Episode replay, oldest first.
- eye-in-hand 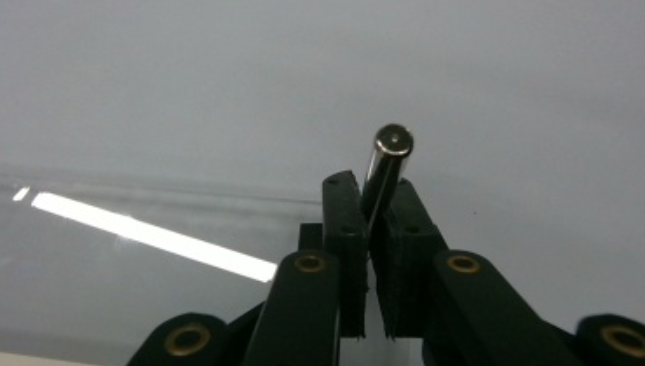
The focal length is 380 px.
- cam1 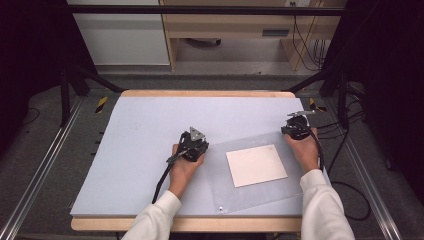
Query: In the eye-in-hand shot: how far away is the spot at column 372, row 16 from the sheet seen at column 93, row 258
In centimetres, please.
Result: Close to 14.7 centimeters.
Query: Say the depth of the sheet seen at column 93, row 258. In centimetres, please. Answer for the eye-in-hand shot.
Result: The depth is 12.1 centimeters.
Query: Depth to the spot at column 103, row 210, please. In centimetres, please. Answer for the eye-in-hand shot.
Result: That's 12.9 centimeters.
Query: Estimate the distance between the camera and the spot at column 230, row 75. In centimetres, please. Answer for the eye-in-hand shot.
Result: Roughly 15.5 centimeters from the viewpoint.
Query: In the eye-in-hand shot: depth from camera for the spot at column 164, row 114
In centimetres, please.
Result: Roughly 14.6 centimeters.
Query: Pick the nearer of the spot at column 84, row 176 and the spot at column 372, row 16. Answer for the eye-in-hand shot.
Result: The spot at column 84, row 176 is closest.
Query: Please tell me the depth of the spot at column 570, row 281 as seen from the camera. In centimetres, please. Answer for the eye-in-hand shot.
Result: 12.2 centimeters, roughly.
